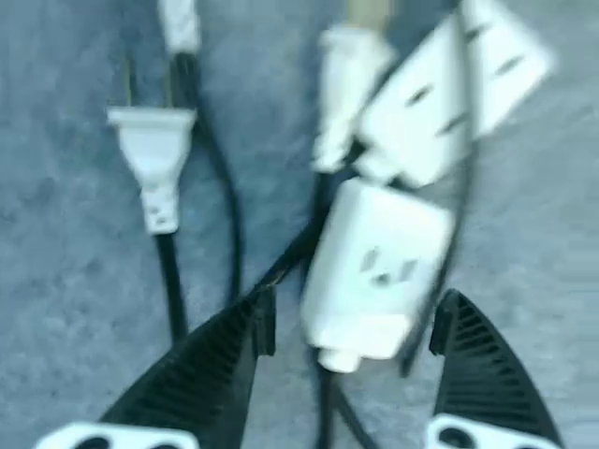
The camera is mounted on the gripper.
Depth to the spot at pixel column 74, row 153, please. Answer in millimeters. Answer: 134 millimeters
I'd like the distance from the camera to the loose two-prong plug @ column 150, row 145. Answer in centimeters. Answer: 12.4 centimeters
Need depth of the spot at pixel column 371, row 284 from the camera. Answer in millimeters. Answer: 115 millimeters
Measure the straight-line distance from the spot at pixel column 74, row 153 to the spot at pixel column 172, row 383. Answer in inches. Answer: 3.4 inches
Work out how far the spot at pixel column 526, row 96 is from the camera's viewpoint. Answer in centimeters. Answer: 13.2 centimeters
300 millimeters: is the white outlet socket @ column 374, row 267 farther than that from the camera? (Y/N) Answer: N
